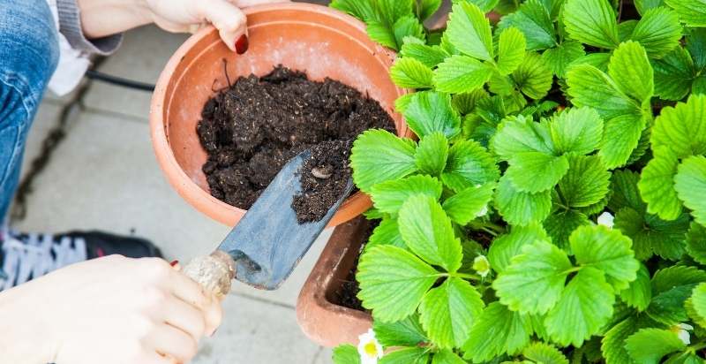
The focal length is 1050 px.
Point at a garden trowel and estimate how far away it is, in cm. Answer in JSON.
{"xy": [265, 238], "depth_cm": 111.0}
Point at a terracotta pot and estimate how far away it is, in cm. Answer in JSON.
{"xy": [326, 288], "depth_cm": 119.6}
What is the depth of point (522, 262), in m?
0.930
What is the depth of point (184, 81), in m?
1.271
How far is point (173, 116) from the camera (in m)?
1.255
